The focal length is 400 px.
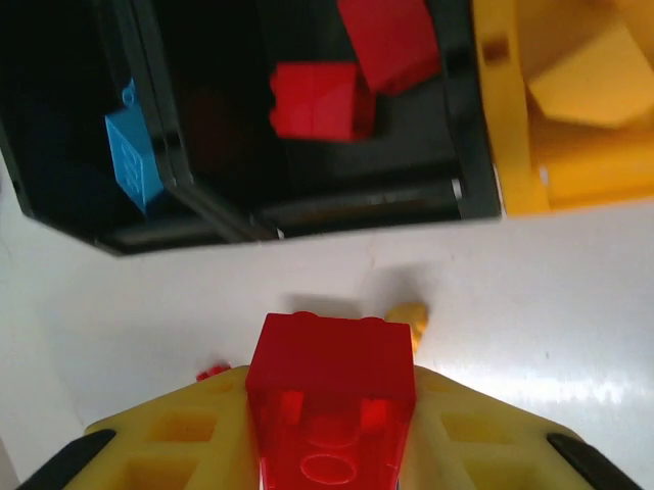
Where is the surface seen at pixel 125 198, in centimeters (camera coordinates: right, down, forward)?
(-13.6, -3.2, 27.3)

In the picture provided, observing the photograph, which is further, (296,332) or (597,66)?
(597,66)

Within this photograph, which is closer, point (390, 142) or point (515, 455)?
point (515, 455)

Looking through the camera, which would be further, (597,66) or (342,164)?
(342,164)

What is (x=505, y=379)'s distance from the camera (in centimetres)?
21.1

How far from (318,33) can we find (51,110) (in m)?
0.17

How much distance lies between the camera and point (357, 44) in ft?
0.54

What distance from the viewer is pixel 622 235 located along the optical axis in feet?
0.57

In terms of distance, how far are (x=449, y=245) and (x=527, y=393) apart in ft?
0.29

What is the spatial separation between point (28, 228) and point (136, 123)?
23.1 cm

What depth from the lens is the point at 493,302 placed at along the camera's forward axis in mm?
204

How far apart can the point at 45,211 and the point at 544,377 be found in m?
0.29

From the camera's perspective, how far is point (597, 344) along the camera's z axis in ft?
0.62

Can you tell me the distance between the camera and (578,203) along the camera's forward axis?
0.483 feet

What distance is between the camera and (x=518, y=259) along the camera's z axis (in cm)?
19.3

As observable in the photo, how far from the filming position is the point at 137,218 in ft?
0.90

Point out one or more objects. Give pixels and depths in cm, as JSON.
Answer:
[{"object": "yellow bin", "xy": [506, 153], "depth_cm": 12.9}, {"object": "red lego", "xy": [332, 384], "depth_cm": 7.2}]

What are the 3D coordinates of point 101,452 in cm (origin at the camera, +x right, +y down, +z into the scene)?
(-3.2, 3.0, 5.8)
